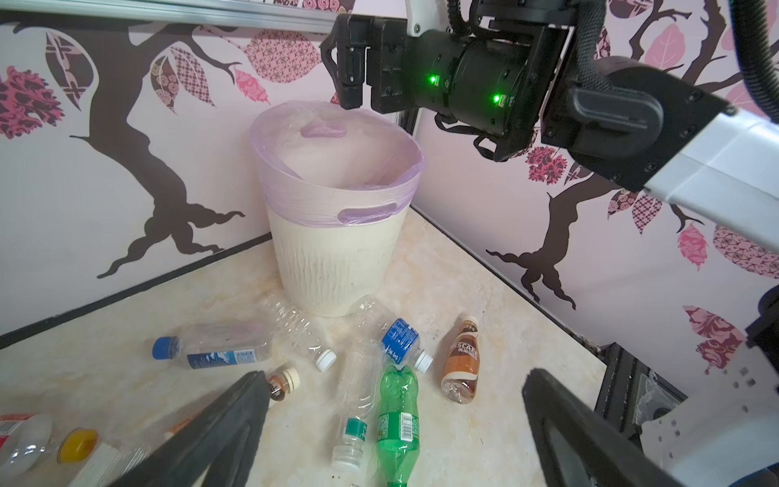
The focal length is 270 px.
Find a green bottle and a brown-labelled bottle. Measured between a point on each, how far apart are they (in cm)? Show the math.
Green bottle: at (398, 408), depth ≈ 40.7 cm
Brown-labelled bottle: at (461, 363), depth ≈ 47.3 cm
Difference across the image ≈ 11.7 cm
Depth difference = 47.3 − 40.7 = 6.6 cm
Straight-line distance = √(difference across the image² + depth difference²) = √(11.7² + 6.6²) = 13.4 cm
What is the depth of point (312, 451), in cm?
39.3
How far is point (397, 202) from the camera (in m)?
0.395
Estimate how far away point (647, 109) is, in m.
0.163
